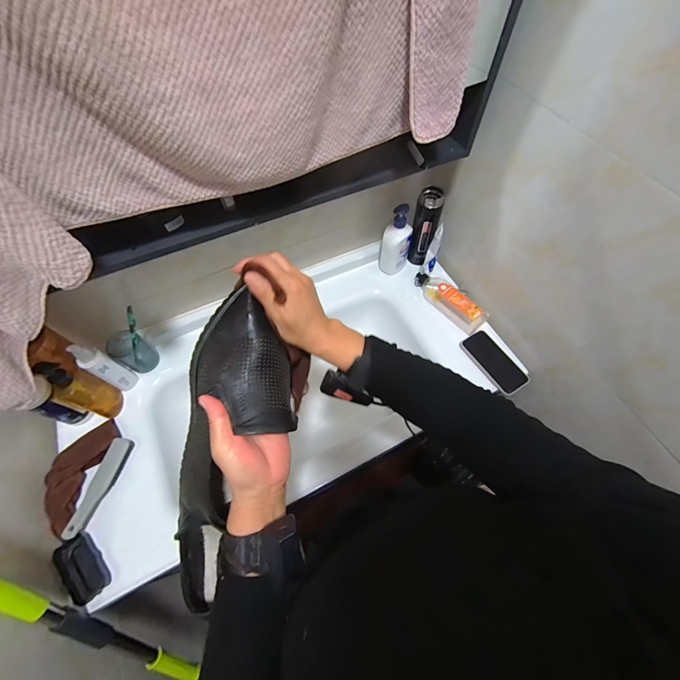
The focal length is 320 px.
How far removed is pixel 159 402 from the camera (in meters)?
0.755

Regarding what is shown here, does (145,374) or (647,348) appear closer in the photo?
(647,348)

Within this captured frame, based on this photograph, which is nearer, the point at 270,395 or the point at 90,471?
the point at 270,395

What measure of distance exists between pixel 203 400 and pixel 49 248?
22.8 cm

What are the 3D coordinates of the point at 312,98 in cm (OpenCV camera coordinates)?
(-3.1, -28.1, 36.8)

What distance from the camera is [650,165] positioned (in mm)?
412

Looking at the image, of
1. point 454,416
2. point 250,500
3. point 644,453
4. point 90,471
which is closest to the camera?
point 250,500

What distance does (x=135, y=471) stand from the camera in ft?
2.198

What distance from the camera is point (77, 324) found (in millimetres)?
691

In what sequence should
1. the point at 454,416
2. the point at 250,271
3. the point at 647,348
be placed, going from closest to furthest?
the point at 250,271 → the point at 454,416 → the point at 647,348

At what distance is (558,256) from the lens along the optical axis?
0.599 m

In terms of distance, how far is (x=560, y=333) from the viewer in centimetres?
66.5

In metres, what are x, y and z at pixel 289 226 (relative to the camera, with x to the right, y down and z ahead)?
(-0.120, -0.274, 0.768)

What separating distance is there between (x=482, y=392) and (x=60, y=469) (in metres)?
0.759

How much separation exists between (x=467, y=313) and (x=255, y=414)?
0.619 m

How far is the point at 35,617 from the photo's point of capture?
1.537 feet

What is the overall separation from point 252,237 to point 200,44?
1.439 ft

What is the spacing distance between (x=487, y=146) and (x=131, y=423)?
956 millimetres

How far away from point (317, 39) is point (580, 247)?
523mm

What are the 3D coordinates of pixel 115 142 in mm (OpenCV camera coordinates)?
(-247, -218, 352)

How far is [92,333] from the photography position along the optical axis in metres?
0.713

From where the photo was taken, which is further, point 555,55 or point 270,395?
point 555,55

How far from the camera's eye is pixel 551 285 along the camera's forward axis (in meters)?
0.637
